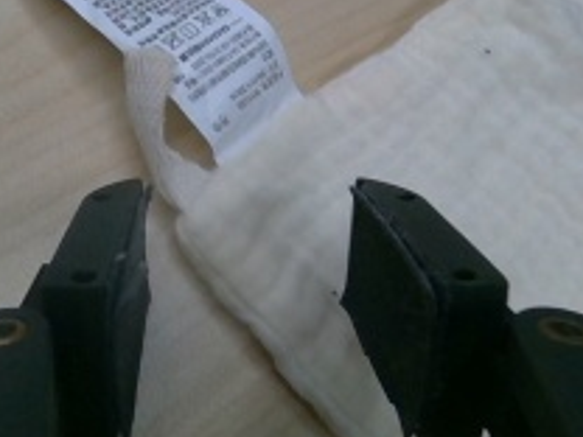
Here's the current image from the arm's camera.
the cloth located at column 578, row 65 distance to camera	0.18 m.
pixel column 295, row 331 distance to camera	0.12 m.
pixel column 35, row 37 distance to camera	0.12 m.
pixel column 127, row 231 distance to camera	0.08 m.
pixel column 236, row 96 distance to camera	0.13 m.
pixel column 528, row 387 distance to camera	0.07 m.
